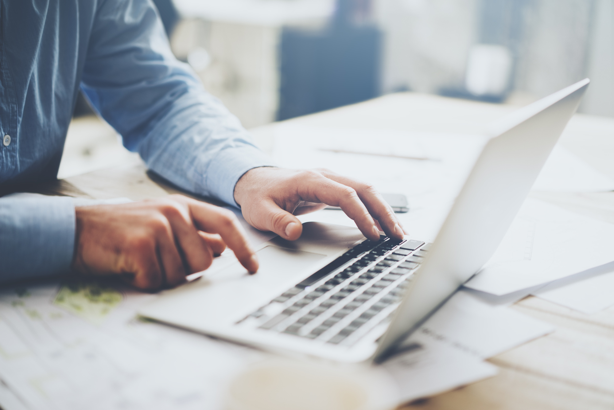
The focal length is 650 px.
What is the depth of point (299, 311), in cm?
51.6
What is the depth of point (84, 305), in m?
0.55
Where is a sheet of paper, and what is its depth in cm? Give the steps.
Pixel: (480, 326)
Opposite edges: (418, 329), (553, 330)
Span in pixels = √((553 - 418)² + (330 - 329)²) = 135 px
Actual span ≈ 11.4 cm
Distance = focal length · actual span / span in pixels = 650 · 11.4 / 135 = 54.9 cm
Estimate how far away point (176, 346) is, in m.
0.49
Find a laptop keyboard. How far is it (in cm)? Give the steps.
Pixel: (345, 293)
Opposite edges: (237, 322), (426, 252)
Span in pixels = √((426 - 237)² + (322 - 252)²) = 202 px
Actual span ≈ 17.0 cm
Distance = focal length · actual span / span in pixels = 650 · 17.0 / 202 = 54.7 cm
